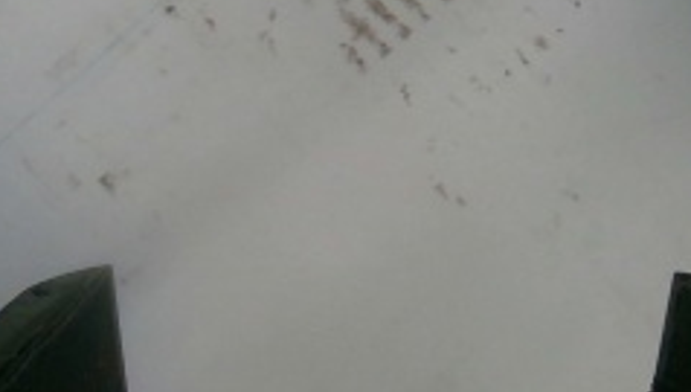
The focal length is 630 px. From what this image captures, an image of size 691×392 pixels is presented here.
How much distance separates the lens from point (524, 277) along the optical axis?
288 millimetres

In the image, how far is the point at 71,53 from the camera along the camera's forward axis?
0.262 meters

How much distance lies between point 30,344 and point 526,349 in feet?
0.842

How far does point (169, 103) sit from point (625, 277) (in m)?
0.219

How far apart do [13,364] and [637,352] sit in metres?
0.294

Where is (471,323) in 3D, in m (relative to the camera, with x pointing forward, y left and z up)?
(0.287, -0.058, -0.059)

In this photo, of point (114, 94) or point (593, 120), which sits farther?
point (593, 120)

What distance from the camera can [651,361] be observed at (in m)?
0.297

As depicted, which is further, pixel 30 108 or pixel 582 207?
pixel 582 207

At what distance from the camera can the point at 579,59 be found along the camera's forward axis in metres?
0.285

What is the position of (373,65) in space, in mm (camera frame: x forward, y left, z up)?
(275, -11, 55)

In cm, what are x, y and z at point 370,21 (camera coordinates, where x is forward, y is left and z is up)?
(27.4, -1.0, 7.3)

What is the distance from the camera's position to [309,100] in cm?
27.3

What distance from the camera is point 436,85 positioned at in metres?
0.279

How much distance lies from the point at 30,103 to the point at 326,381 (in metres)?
0.175

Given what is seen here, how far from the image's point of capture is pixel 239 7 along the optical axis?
268mm

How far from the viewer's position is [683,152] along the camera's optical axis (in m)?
0.293

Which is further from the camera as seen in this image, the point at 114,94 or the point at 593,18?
the point at 593,18

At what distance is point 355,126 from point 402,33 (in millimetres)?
44

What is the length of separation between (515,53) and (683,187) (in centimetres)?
10.0

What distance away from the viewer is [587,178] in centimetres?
28.9
